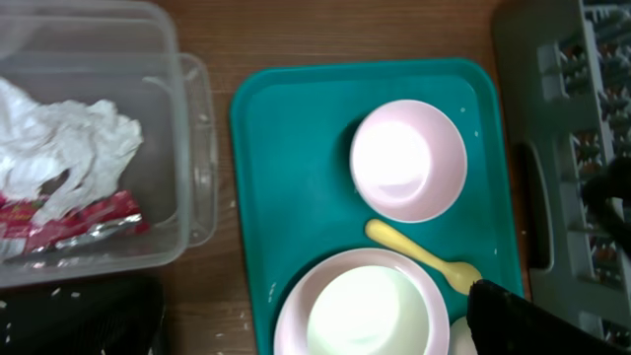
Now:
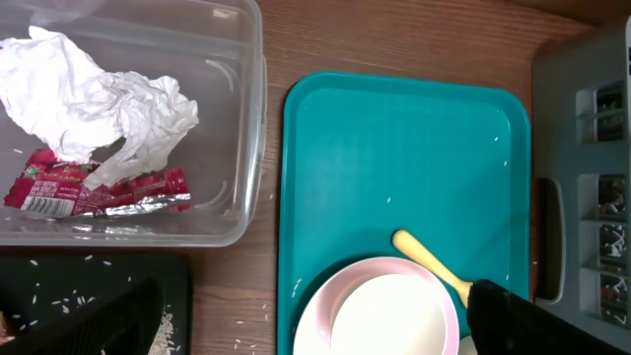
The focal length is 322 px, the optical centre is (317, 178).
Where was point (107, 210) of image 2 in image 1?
[59, 243]
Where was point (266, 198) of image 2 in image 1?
[227, 207]
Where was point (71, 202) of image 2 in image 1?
[22, 240]
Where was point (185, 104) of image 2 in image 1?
[127, 125]
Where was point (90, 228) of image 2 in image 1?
[43, 263]
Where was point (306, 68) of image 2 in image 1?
[249, 69]
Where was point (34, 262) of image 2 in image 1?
[3, 304]
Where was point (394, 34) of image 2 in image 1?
[337, 19]
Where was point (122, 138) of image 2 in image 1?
[68, 169]
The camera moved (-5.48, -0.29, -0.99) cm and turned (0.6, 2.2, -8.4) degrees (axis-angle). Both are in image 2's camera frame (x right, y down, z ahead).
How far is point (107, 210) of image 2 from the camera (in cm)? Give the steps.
In image 1: (59, 243)
Lens distortion: small
With the camera's turn undone = (59, 243) rotated by (-0.6, -2.2, 8.4) degrees = (30, 208)
Disparity in x = 30 - 107 = -77 px
Pixels from centre = 30 - 317 = -287 px
Depth = (focal length * move right - pixels from centre * move ahead) / disparity = (322 * (-5.48) - (-287) * (-0.99)) / (-77) = (-1764.56 - 284.13) / (-77) = -2048.69 / (-77) = 26.6 cm
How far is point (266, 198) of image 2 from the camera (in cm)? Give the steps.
In image 1: (227, 207)
Lens distortion: small
With the camera's turn undone = (227, 207) rotated by (-0.6, -2.2, 8.4) degrees = (210, 196)
Disparity in x = 210 - 266 = -56 px
Pixels from centre = 210 - 317 = -107 px
Depth = (focal length * move right - pixels from centre * move ahead) / disparity = (322 * (-5.48) - (-107) * (-0.99)) / (-56) = (-1764.56 - 105.93) / (-56) = -1870.49 / (-56) = 33.4 cm
